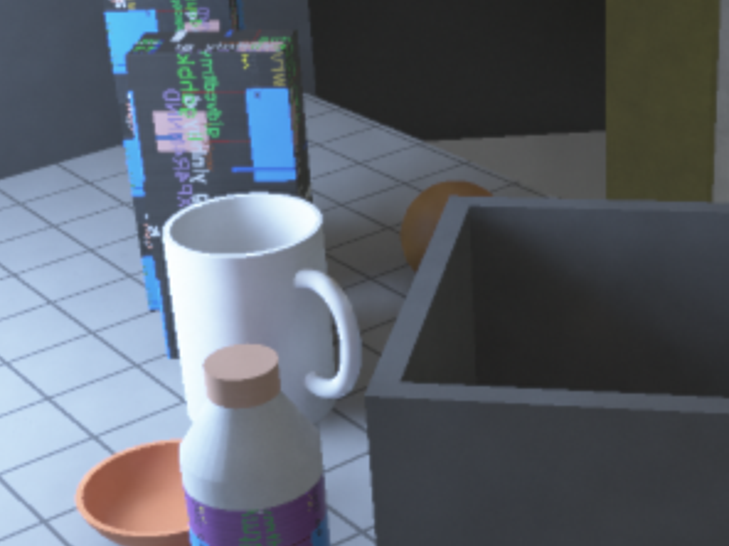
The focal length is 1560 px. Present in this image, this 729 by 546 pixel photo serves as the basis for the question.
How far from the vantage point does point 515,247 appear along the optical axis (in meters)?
0.770

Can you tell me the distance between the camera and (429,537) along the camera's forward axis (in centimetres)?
62.6

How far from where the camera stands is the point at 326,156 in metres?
1.175

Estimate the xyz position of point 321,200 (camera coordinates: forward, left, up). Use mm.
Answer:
(1097, 30, 51)

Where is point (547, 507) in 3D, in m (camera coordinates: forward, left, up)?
(0.607, -0.072, -0.093)

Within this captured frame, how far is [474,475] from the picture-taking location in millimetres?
608

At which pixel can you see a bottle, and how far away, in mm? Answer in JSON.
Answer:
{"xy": [257, 512], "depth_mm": 616}

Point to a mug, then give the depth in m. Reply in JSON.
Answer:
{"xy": [259, 296], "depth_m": 0.777}

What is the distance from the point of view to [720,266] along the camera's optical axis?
0.751 m

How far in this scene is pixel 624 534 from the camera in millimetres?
605

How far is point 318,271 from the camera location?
777 mm

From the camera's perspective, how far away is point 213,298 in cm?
77.9
